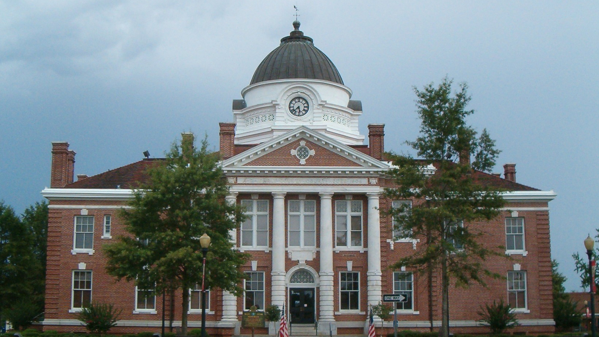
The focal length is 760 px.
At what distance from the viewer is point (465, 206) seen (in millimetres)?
33094

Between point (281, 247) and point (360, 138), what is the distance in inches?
557

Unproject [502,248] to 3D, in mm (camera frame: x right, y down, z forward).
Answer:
(9298, 3669, 34781)

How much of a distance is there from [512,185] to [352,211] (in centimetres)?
1020

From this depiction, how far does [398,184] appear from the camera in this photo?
1382 inches

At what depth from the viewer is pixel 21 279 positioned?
51875 mm

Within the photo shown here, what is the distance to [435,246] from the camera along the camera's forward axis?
108 ft

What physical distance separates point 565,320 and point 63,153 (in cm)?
3232

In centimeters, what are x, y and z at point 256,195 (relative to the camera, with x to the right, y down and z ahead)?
(-252, 159, 4472)

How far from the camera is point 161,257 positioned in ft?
115

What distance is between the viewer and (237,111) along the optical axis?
56.1 metres

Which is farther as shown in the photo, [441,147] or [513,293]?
[513,293]

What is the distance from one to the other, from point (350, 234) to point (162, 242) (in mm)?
13401

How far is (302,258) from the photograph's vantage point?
44.7m

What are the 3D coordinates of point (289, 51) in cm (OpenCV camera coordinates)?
(-76, -867, 5609)

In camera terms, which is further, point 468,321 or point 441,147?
point 468,321

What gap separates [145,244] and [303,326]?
36.9 feet

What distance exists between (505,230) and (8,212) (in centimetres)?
3270

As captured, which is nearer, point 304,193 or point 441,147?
point 441,147

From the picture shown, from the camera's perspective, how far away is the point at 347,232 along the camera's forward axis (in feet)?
148

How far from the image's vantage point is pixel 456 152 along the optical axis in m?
35.1
